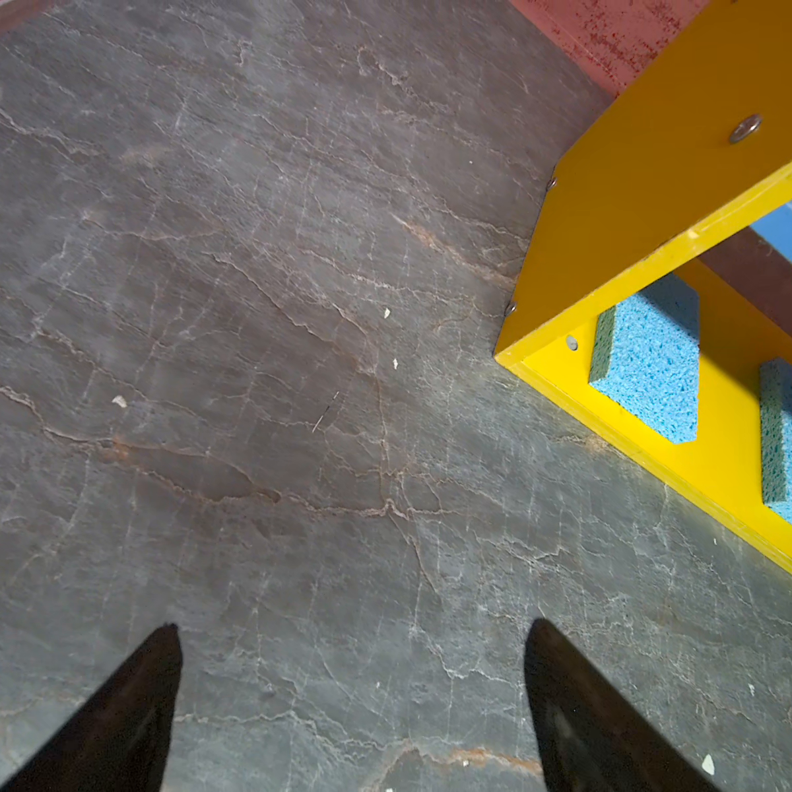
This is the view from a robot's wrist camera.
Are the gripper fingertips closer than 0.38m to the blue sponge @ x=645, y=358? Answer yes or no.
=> Yes.
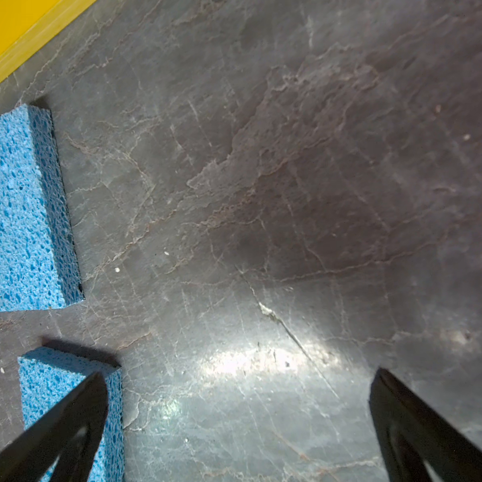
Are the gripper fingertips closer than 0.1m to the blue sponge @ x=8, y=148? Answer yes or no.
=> No.
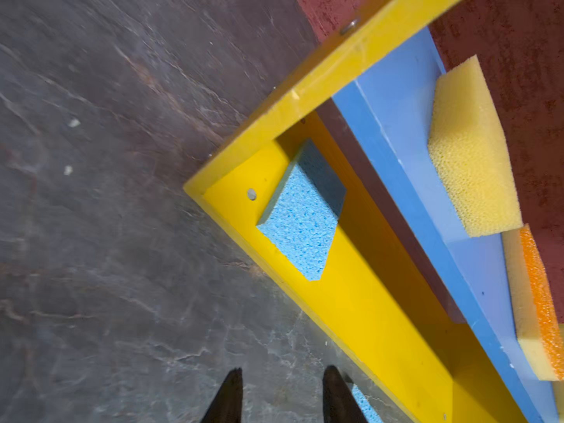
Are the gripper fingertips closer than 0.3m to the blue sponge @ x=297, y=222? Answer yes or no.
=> Yes.
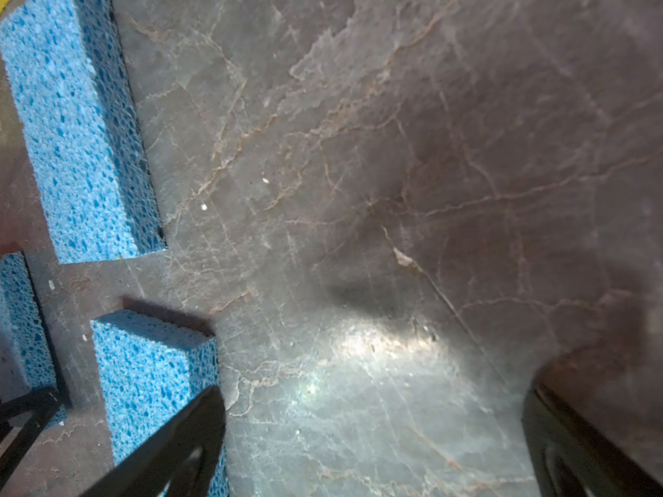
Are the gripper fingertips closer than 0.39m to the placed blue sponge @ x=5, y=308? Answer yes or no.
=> Yes.
